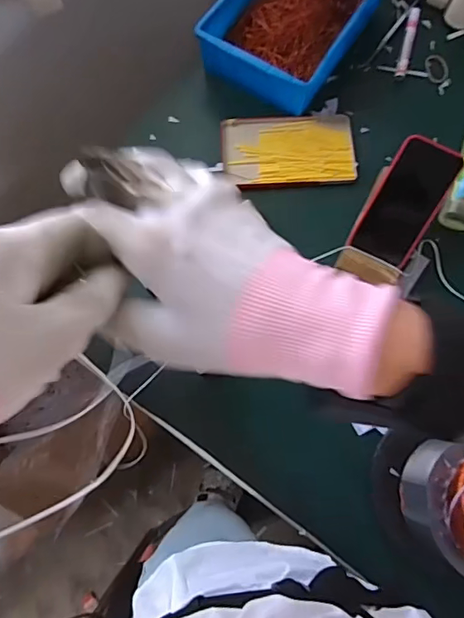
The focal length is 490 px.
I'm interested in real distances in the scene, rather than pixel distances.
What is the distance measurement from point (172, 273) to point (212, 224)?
2.9 centimetres

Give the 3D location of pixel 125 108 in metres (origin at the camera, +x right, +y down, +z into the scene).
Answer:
(-0.239, -0.448, 1.057)

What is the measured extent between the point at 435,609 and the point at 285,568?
0.281 meters

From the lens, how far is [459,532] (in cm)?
49.1

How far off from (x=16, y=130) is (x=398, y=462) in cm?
91.7

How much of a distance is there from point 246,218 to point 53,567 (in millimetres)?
1248

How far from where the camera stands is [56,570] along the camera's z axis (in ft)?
3.891

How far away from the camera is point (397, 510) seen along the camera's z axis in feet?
2.023

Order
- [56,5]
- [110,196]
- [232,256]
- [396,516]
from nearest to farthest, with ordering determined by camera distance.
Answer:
[232,256]
[110,196]
[396,516]
[56,5]

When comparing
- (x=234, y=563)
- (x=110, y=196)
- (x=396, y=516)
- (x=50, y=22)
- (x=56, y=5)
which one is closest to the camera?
(x=110, y=196)

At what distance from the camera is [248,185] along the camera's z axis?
0.732 metres

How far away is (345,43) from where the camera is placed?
715 mm

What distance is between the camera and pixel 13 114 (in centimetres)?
94.2

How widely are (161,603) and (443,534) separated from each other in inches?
11.33

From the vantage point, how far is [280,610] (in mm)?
366

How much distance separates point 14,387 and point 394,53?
0.814 m

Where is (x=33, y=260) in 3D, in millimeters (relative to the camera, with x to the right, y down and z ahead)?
(-80, -20, 190)

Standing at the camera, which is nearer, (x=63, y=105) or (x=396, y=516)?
(x=396, y=516)

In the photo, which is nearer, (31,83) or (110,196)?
(110,196)

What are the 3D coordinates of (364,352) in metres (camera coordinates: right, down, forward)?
(0.053, 0.017, 0.199)

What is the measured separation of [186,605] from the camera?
16.43 inches

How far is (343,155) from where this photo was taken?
737mm

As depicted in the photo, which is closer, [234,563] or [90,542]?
[234,563]
